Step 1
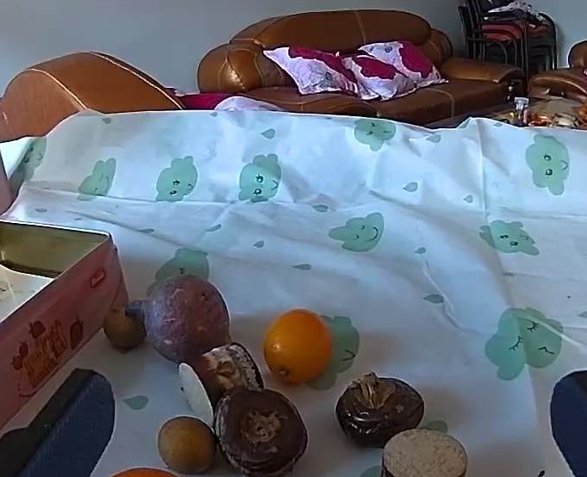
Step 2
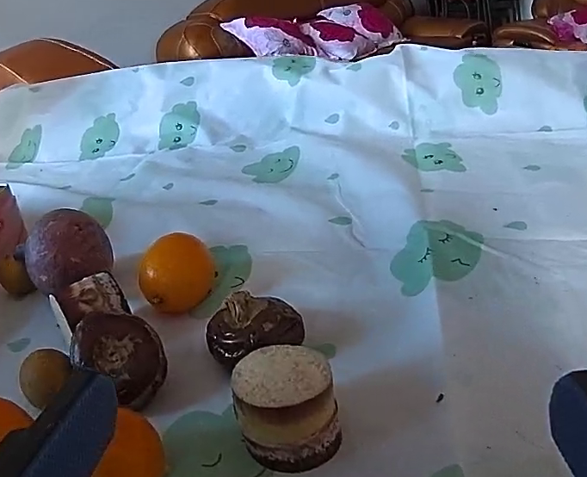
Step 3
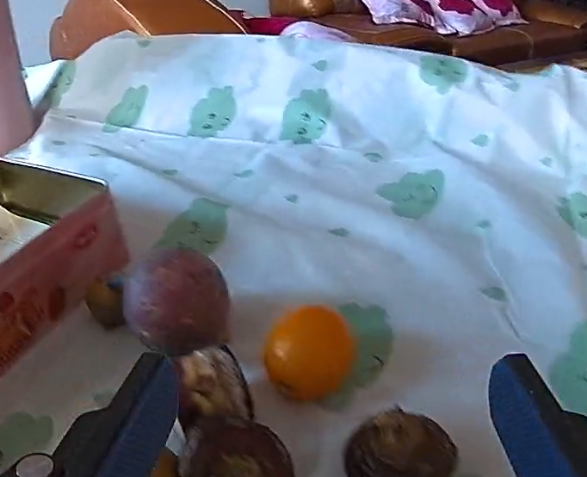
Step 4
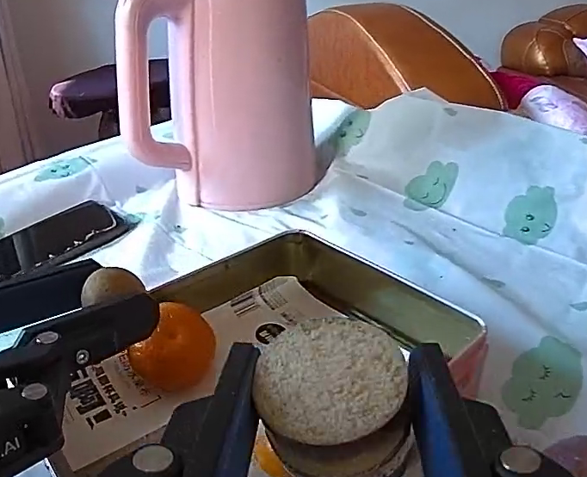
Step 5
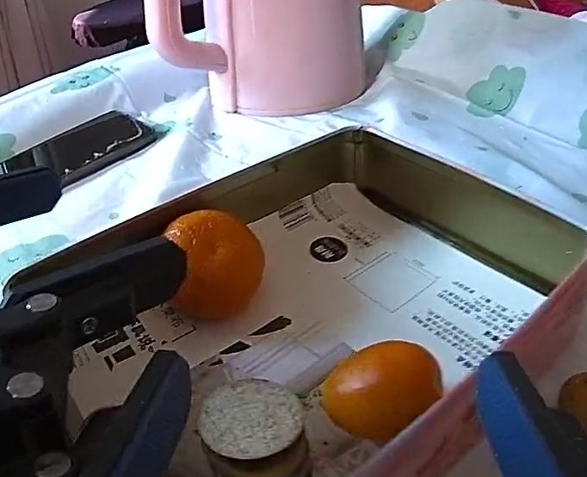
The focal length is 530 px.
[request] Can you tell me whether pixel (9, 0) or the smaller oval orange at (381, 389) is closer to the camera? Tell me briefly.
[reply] The smaller oval orange at (381, 389).
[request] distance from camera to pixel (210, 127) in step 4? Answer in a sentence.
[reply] The camera is 442 mm from pixel (210, 127) in step 4.
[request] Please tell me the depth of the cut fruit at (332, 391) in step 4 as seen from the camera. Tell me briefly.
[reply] Maybe 105 mm.
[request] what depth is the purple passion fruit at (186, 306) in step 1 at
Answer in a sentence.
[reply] The camera is 266 mm from the purple passion fruit at (186, 306) in step 1.
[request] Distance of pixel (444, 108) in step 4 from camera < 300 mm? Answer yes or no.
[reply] no
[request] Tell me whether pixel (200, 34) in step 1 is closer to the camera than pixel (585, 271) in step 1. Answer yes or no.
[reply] no
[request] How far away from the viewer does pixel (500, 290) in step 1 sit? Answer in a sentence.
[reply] It's 318 mm away.
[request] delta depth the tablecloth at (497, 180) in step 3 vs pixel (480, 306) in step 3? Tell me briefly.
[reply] by 95 mm
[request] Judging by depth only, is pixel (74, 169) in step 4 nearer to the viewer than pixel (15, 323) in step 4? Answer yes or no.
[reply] no
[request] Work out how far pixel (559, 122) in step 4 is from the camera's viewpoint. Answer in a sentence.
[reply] Its depth is about 1271 mm.
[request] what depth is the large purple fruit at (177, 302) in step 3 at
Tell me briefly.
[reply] Somewhere near 209 mm.
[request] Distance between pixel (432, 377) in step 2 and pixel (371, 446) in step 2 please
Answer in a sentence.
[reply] It's about 38 mm.
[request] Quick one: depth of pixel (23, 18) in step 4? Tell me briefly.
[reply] Around 2036 mm.
